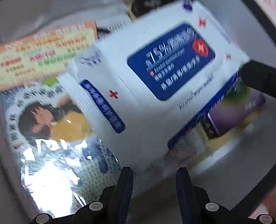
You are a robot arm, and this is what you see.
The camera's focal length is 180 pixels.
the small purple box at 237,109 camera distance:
173 mm
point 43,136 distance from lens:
127 mm
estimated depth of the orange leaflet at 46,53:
144 mm
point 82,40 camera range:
153 mm
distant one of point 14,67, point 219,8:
point 219,8
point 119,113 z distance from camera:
142 mm
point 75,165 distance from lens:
127 mm
